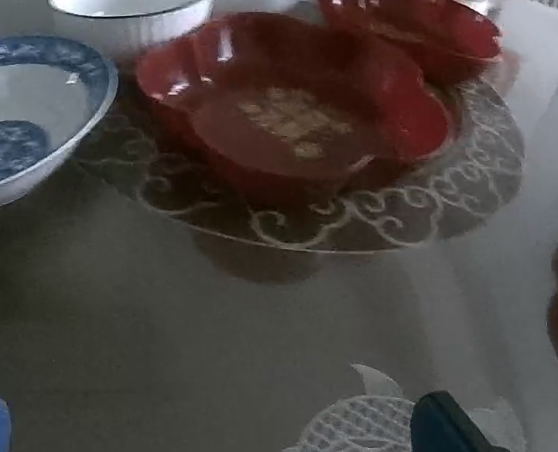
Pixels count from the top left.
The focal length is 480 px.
Distance of point (350, 136) from camera < 100 millimetres? (yes/no) no
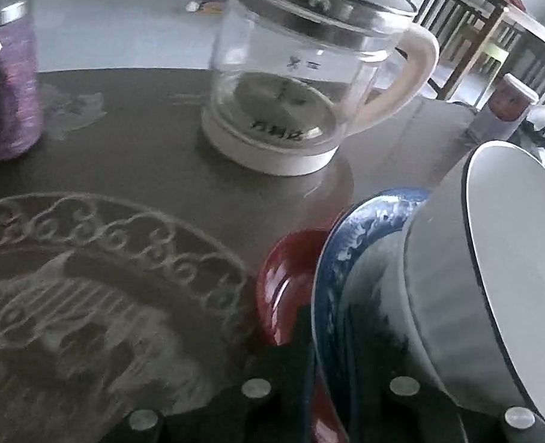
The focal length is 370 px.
Distance of point (344, 391) from camera < 160 millimetres? (yes/no) yes
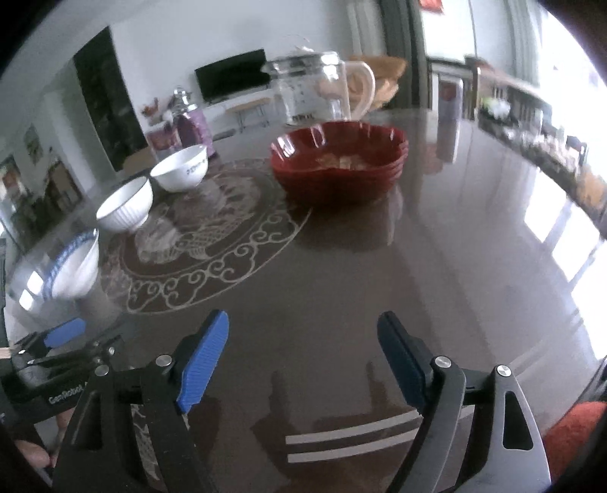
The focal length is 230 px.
Distance of point (325, 267) from camera < 270 millimetres? (yes/no) yes
